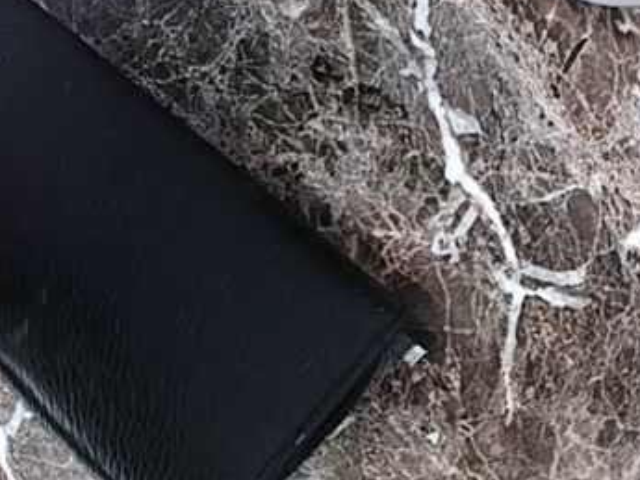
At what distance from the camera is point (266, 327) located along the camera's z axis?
18.9 cm

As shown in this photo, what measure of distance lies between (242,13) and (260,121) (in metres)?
0.044

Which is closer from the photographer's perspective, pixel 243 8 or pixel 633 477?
pixel 633 477

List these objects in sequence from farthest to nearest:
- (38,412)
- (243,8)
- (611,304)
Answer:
(243,8) > (611,304) > (38,412)

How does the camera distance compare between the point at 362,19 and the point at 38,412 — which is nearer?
the point at 38,412

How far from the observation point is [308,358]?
0.187 m

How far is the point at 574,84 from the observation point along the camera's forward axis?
209 millimetres

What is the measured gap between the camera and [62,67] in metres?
0.219

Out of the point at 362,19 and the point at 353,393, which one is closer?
the point at 353,393

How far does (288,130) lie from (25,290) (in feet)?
0.348

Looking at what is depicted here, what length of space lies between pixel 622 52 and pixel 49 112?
0.208 meters

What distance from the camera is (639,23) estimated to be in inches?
8.08

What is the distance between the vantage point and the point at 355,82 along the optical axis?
0.726 ft

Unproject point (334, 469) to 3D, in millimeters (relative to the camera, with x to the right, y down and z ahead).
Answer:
(5, 82, 216)

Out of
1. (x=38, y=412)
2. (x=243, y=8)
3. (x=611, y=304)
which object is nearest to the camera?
(x=38, y=412)

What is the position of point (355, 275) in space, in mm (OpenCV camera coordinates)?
(11, 11, 203)

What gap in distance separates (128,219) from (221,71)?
6.9 cm

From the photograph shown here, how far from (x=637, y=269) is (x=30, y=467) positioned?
0.248 m

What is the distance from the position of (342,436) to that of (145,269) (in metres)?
0.089

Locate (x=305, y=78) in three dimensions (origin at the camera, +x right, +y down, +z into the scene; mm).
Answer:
(-5, -58, 224)

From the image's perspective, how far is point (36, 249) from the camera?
0.191 m

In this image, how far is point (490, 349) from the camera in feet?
0.688

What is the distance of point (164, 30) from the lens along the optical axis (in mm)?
234
